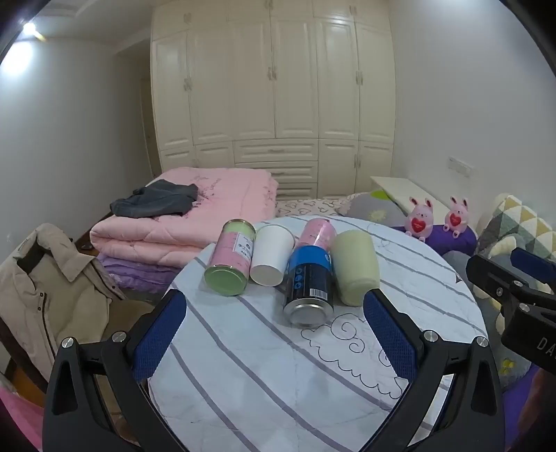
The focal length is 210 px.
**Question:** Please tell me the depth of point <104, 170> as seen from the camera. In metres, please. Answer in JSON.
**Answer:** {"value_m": 2.152}

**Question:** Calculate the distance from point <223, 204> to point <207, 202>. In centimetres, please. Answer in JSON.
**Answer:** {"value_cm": 10.0}

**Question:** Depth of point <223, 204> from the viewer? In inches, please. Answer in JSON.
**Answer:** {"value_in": 40.8}

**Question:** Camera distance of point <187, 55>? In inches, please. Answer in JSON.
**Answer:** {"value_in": 55.5}

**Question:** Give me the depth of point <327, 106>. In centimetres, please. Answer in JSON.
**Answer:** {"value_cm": 168.6}

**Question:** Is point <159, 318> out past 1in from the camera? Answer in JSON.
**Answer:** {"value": true}

